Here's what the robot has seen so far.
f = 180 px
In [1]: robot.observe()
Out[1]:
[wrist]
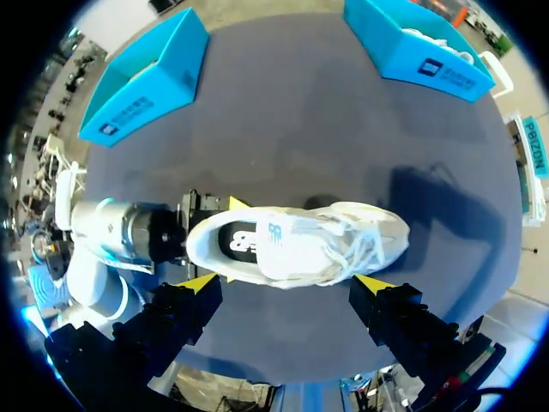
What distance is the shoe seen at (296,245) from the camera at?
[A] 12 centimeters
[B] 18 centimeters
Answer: [B] 18 centimeters
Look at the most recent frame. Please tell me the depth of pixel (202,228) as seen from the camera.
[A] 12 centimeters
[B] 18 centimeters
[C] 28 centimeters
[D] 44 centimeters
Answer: [B] 18 centimeters
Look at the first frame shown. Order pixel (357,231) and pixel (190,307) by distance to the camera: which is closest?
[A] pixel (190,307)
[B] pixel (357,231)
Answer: [A] pixel (190,307)
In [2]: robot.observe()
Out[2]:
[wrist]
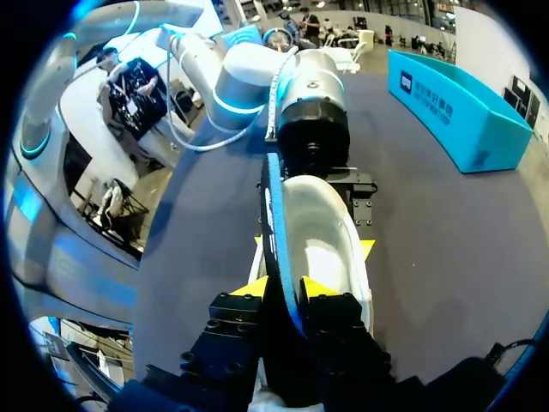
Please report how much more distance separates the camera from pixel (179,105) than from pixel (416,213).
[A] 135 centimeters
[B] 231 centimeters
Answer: [B] 231 centimeters
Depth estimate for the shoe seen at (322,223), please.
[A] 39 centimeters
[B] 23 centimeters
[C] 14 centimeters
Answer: [C] 14 centimeters
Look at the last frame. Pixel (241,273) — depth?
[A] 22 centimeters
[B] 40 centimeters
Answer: [A] 22 centimeters
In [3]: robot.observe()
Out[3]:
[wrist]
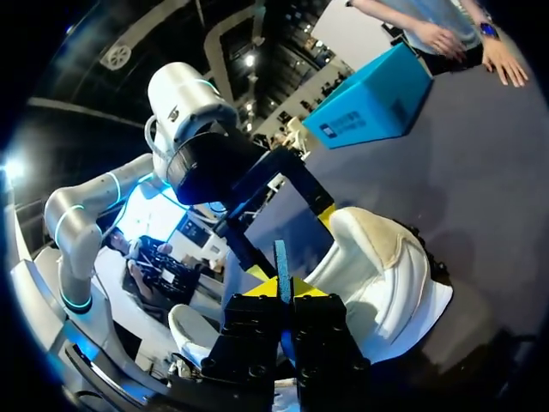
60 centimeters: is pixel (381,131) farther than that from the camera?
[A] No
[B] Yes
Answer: [A] No
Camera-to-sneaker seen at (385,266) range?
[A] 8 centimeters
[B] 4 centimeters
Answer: [A] 8 centimeters
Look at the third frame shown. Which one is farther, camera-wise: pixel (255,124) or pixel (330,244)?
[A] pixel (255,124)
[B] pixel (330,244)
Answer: [A] pixel (255,124)
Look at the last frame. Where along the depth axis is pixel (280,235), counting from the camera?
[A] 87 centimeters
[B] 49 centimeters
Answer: [B] 49 centimeters
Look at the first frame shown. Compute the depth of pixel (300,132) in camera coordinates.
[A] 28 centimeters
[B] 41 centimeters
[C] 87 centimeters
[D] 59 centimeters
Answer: [A] 28 centimeters
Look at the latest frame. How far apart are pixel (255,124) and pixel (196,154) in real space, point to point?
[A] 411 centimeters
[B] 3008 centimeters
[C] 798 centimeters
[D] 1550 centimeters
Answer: [C] 798 centimeters
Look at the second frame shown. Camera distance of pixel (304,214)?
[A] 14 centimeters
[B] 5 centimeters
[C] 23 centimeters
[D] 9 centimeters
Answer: [A] 14 centimeters
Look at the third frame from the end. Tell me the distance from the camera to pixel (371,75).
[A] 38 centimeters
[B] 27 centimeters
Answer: [B] 27 centimeters
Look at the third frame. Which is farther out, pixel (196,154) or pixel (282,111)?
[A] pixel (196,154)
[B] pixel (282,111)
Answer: [B] pixel (282,111)
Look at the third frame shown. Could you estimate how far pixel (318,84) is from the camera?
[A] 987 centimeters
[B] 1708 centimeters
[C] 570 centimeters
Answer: [C] 570 centimeters
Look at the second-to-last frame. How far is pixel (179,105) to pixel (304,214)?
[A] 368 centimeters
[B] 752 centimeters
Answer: [A] 368 centimeters
